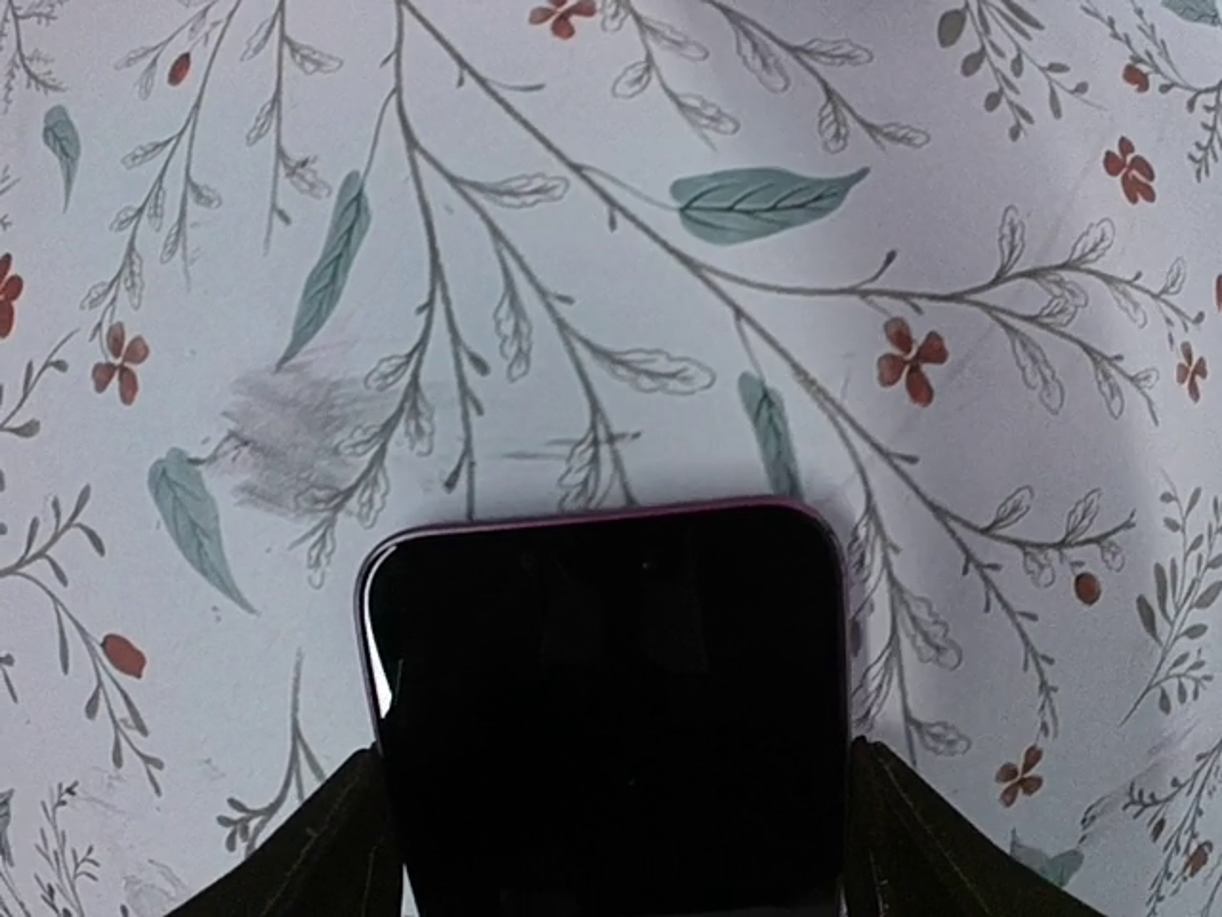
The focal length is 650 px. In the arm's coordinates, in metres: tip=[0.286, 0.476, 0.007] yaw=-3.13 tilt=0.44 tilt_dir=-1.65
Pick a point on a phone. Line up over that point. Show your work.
Phone: pixel (608, 696)
Going straight down, the gripper lands at: (622, 787)
Gap right in the image ≈ -0.002 m
Gap up in the image ≈ 0.018 m
Image right, in the arm's axes = (cos(yaw), sin(yaw)) = (cos(-3.13), sin(-3.13)) = (-1.000, -0.012)
Image up, in the arm's axes = (-sin(yaw), cos(yaw)) = (0.012, -1.000)
Move = gap right * image right + gap up * image up = -0.002 * (-1.000, -0.012) + 0.018 * (0.012, -1.000) = (0.002, -0.018) m
Goal = tip + move = (0.286, 0.476) + (0.002, -0.018) = (0.288, 0.458) m
Length of the move = sqrt(0.002^2 + (-0.018)^2) = 0.018 m
Lined up before moving (within 0.02 m)? 0.018 < 0.02, so yes
